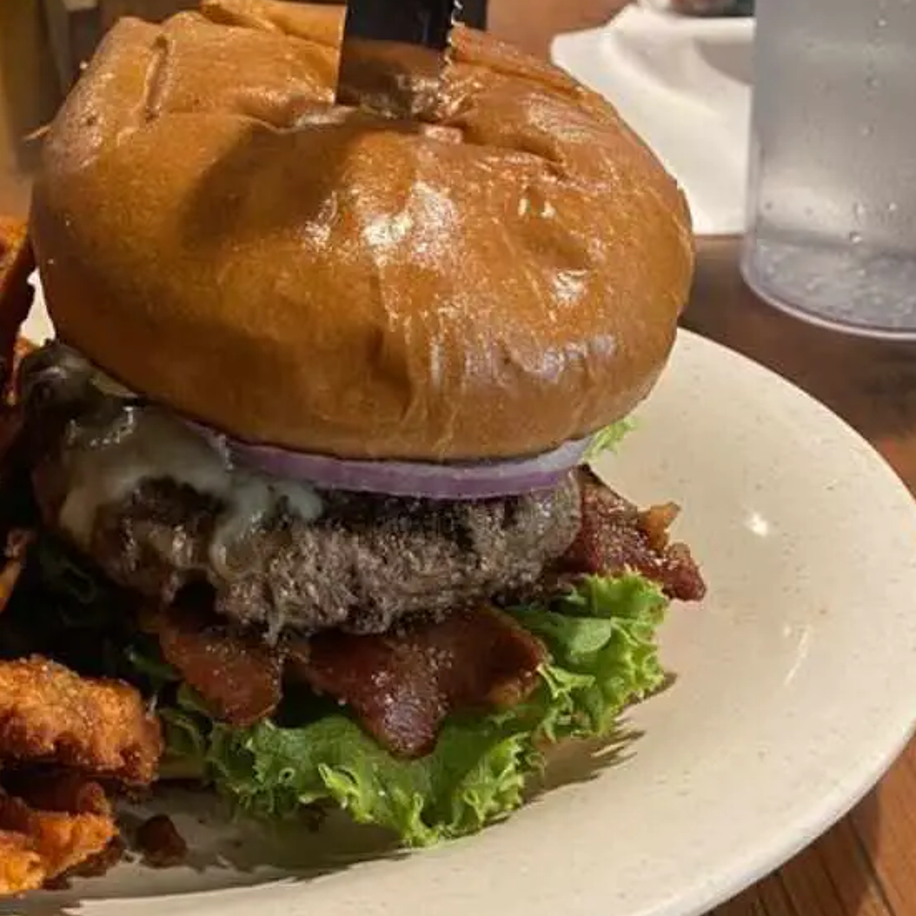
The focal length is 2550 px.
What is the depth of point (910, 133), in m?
0.607
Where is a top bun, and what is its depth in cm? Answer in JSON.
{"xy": [354, 239], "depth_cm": 41.7}
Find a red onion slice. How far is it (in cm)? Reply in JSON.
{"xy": [407, 470], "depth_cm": 43.1}
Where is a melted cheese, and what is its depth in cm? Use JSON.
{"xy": [168, 458], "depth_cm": 44.7}
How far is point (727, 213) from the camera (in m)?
0.691
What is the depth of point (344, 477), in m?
0.432
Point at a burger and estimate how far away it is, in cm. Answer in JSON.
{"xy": [347, 414], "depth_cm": 41.8}
